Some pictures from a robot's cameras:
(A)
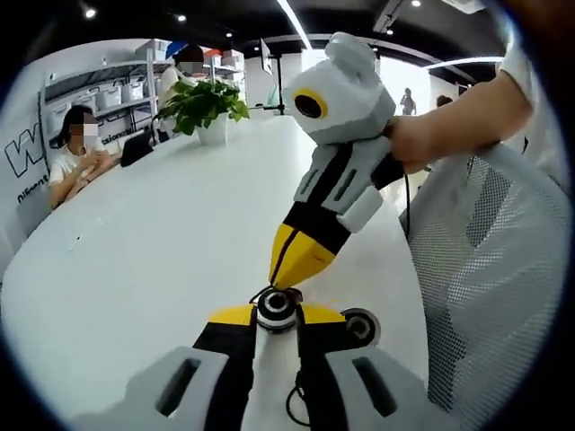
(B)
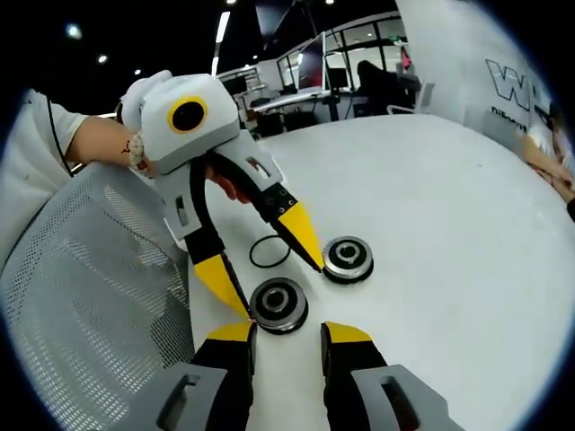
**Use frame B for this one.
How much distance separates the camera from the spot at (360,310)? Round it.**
13 cm.

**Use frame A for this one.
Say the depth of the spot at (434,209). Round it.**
20 cm.

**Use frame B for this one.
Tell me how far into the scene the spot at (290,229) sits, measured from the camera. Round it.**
13 cm.

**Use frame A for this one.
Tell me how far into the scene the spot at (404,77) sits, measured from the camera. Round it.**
331 cm.

